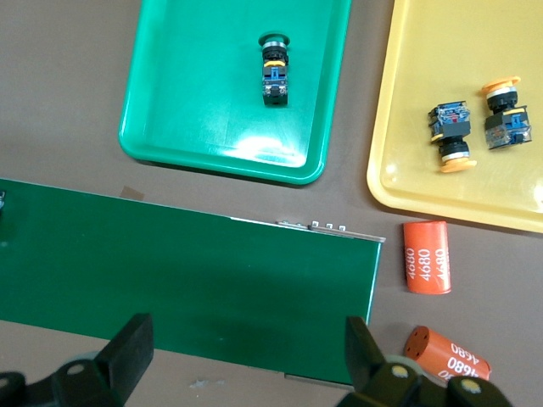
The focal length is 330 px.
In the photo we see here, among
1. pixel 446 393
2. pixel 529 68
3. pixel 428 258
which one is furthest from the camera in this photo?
pixel 529 68

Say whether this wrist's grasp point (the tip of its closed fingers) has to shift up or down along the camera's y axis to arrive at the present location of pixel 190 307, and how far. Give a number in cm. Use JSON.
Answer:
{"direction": "down", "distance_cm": 4.7}

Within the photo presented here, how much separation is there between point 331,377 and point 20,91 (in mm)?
517

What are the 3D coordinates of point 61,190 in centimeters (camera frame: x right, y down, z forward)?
(-22.7, -1.6, 34.8)

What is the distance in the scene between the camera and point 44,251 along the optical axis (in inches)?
13.65

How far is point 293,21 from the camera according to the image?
415mm

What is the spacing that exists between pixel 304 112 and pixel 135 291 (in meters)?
0.285

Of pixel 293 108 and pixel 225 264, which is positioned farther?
pixel 293 108

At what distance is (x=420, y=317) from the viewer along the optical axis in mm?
401

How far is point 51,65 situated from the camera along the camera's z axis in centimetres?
42.6

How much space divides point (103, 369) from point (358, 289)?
0.890 ft

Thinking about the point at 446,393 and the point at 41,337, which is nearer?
the point at 446,393

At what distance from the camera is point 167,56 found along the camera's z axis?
42.0 cm

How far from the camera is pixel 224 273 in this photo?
1.119ft

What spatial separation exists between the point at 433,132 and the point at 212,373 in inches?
15.96

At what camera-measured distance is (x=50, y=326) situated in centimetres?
34.3

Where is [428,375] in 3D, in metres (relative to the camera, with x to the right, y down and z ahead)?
(0.187, 0.205, 0.392)

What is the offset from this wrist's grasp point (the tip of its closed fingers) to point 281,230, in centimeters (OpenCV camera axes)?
(1.9, -3.4, 17.7)

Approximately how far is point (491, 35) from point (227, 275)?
434 mm

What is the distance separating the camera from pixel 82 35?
0.426 meters

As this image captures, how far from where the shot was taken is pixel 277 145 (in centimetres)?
41.2

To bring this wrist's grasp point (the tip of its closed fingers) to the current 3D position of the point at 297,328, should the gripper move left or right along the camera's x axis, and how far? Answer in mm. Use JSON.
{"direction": "right", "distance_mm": 35}

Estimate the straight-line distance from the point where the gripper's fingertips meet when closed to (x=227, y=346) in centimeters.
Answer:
19.8

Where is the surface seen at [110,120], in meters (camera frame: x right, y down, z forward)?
(-0.210, -0.109, 0.421)

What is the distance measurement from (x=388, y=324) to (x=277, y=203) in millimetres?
202

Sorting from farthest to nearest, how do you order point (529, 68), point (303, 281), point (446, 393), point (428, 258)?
point (529, 68) → point (428, 258) → point (303, 281) → point (446, 393)

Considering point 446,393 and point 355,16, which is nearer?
point 446,393
